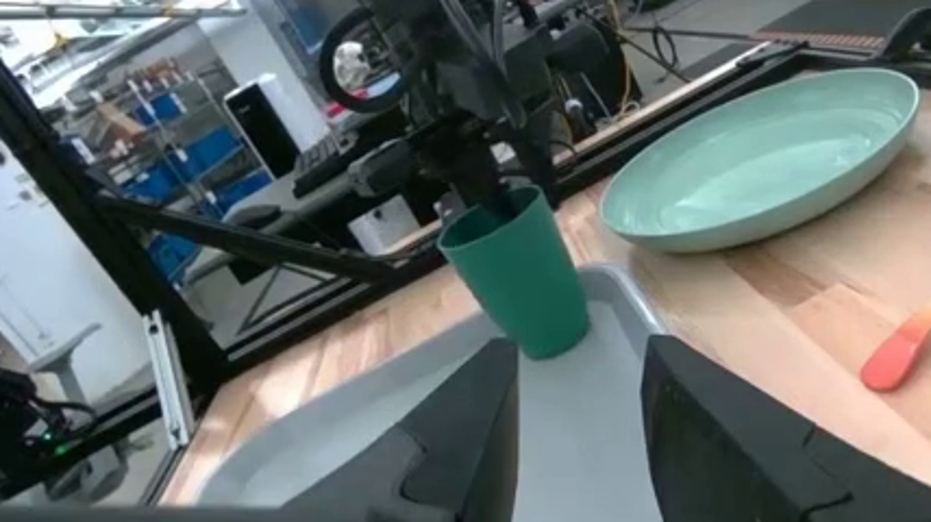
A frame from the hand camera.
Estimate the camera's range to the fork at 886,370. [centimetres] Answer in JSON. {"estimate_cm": 32.8}
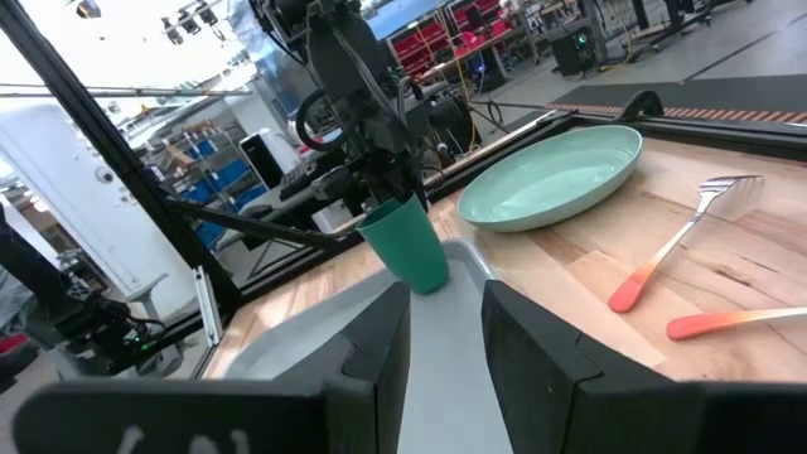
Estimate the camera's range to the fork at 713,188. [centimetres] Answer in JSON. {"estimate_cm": 40.3}
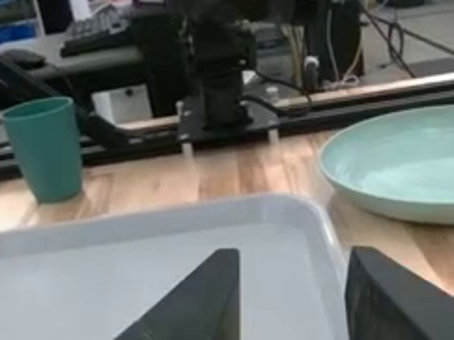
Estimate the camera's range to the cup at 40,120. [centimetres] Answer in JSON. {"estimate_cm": 67.1}
